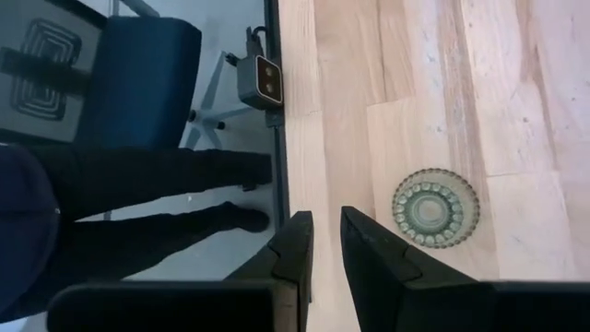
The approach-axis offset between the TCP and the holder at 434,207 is 7 cm.
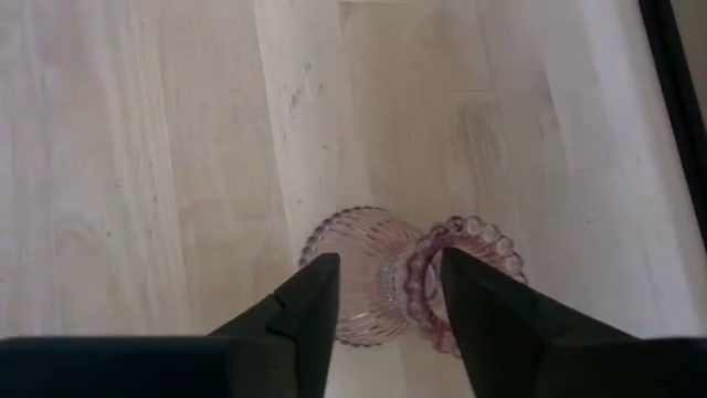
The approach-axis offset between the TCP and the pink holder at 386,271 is 5 cm.
